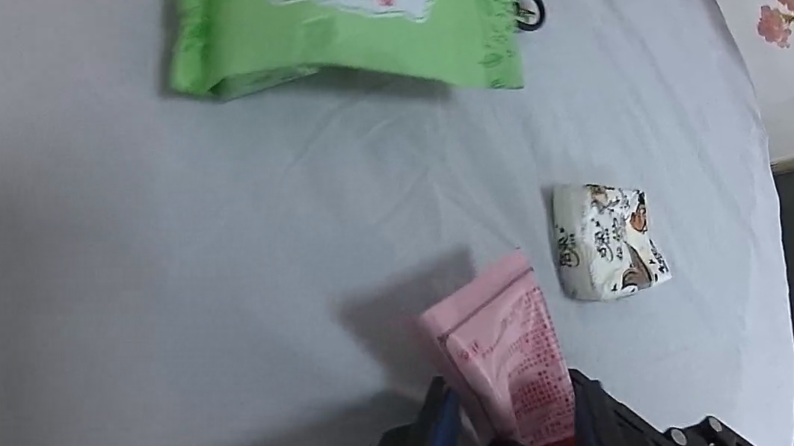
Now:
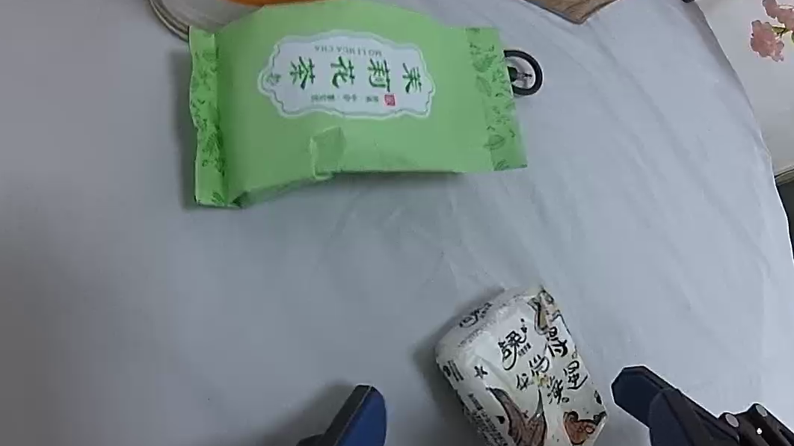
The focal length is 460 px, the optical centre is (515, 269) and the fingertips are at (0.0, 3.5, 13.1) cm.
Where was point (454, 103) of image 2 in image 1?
[452, 15]
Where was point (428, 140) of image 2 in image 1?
[422, 44]
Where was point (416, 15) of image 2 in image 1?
out of view
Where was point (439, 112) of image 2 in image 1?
[436, 20]
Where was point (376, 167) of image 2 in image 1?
[364, 64]
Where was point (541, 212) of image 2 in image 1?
[532, 145]
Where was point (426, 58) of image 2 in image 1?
out of view
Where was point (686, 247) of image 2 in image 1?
[678, 207]
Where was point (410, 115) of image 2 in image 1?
[406, 18]
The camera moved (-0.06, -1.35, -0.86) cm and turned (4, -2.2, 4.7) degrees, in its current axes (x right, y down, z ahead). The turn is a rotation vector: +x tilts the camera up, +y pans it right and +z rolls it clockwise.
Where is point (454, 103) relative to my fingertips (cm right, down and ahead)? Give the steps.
In image 1: (452, 15)
Lens distortion: too large to triangulate
Depth: about 13.3 cm
Right of the camera: about -1.9 cm
Down from the camera: about -5.1 cm
Offset = (right, down, depth) - fingertips = (-1.9, -5.1, 13.3) - (0.0, 3.5, 13.1) = (-1.9, -8.6, 0.2) cm
Is that point where the fingertips would close? no
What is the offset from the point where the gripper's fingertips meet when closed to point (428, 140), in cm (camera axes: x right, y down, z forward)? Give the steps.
In image 1: (422, 44)
Lens distortion: too large to triangulate
Depth: about 12.4 cm
Right of the camera = (x - centre x) * depth / focal length = (428 - 515) * 12.4 / 460 = -2.3 cm
Down from the camera = (y - centre y) * depth / focal length = (140 - 269) * 12.4 / 460 = -3.5 cm
Offset = (right, down, depth) - fingertips = (-2.3, -3.5, 12.4) - (0.0, 3.5, 13.1) = (-2.3, -7.0, -0.7) cm
Is that point where the fingertips would close? no
